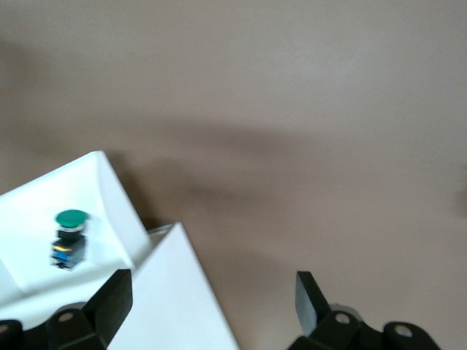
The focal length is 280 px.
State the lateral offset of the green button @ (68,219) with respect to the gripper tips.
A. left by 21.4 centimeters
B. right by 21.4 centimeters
A
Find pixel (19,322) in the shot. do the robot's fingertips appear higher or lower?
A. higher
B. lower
A
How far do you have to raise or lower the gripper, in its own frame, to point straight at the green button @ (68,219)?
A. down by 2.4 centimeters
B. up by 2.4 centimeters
A
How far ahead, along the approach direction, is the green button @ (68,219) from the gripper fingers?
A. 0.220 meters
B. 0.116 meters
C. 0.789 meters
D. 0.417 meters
A
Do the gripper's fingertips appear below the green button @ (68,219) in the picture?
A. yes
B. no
A
